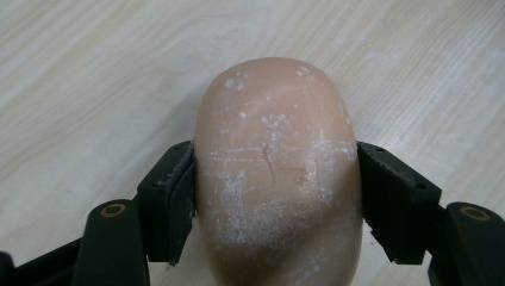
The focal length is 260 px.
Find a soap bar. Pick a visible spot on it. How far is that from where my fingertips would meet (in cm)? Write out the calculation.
Where the fingertips would meet: pixel (276, 157), depth ≈ 11.2 cm
Soap bar: pixel (278, 181), depth ≈ 7.6 cm
Ahead = object depth - fingertip depth = 7.6 - 11.2 = -3.6 cm
Right of the fingertips ≈ -0.3 cm
Down from the fingertips ≈ 0.5 cm
Total distance = √(ahead² + right² + down²) = √((-3.6)² + (-0.3)² + 0.5²) = 3.6 cm
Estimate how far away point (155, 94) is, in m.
0.125
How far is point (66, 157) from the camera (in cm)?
11.9
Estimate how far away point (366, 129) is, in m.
0.130
